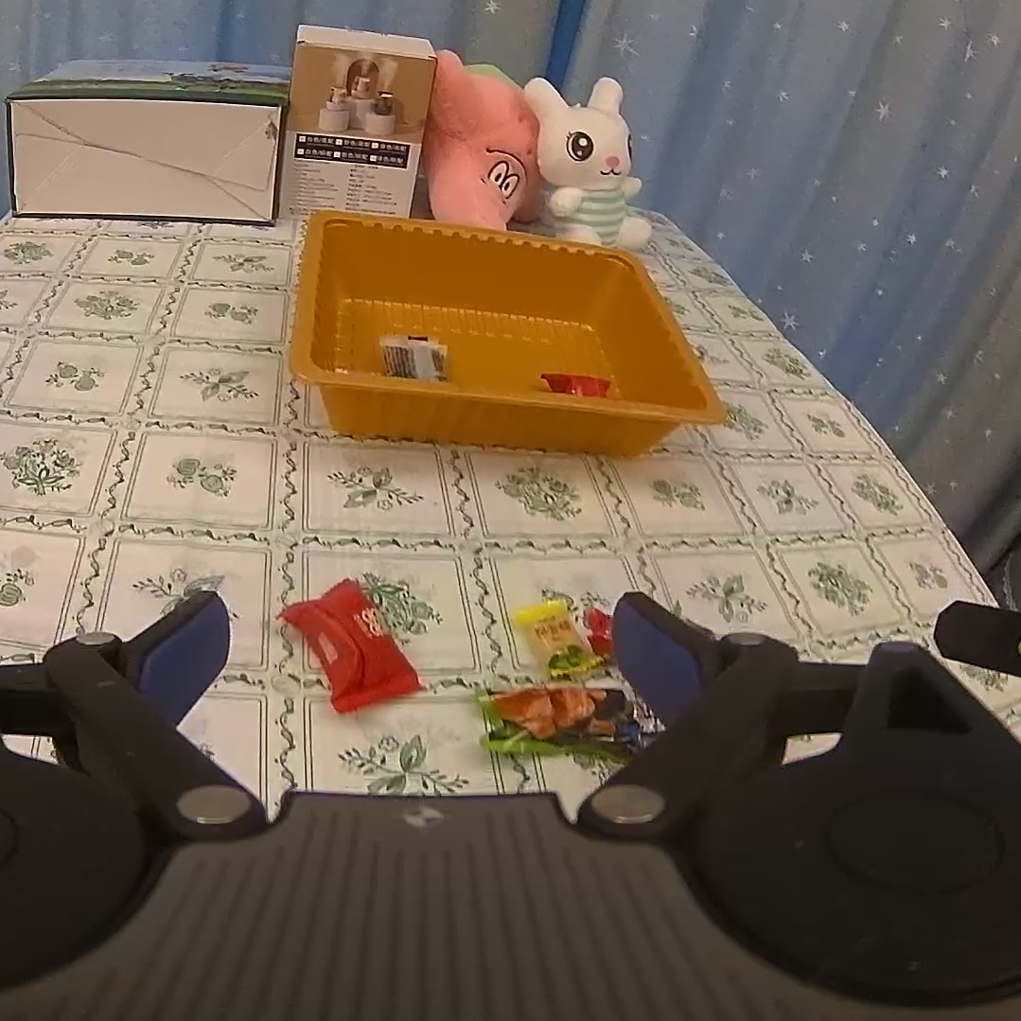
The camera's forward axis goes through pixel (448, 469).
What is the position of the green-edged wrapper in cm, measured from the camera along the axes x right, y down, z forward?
5.9, 12.4, 28.3
